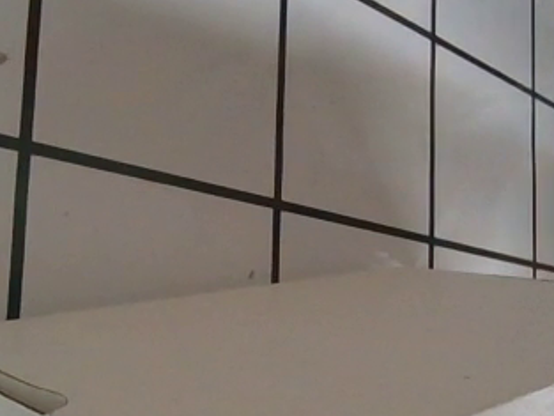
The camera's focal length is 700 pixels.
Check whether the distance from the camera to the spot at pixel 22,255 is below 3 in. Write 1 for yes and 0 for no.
0
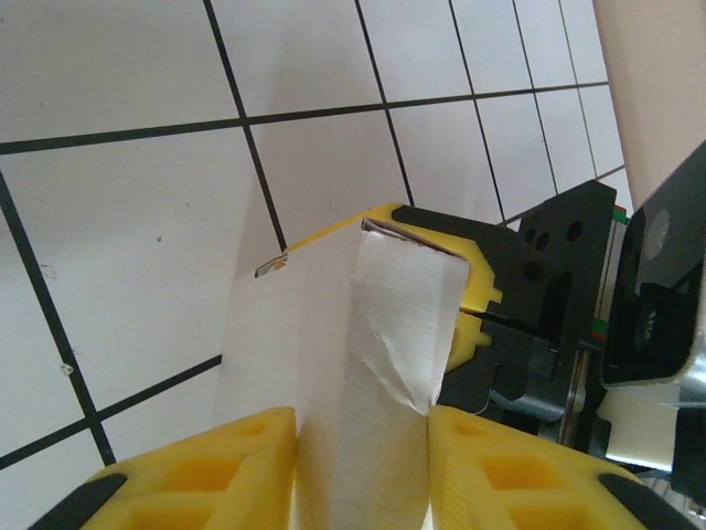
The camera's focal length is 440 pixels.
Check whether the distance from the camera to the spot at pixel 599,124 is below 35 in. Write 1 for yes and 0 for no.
1
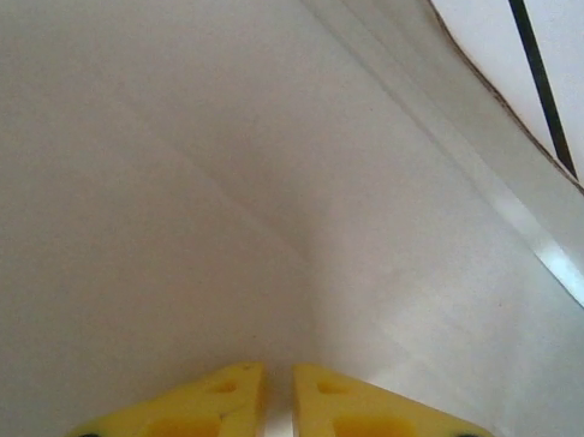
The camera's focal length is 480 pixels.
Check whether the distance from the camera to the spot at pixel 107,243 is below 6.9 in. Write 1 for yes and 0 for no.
1
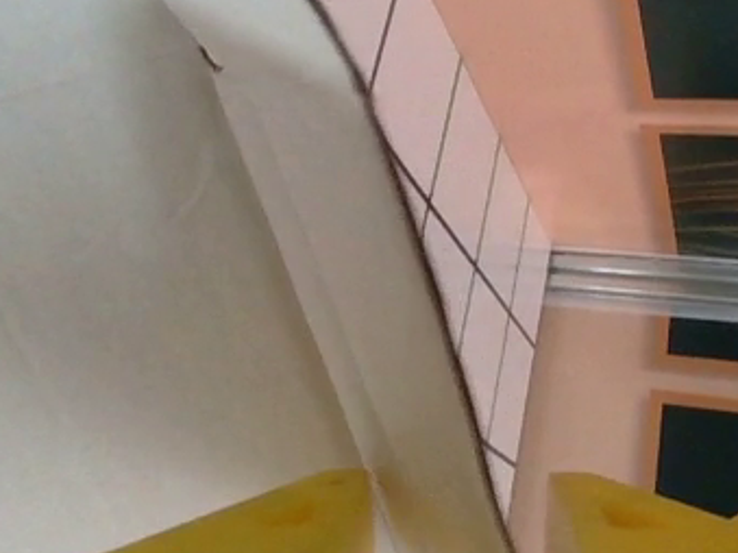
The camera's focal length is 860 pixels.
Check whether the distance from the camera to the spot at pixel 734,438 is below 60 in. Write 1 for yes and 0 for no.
1
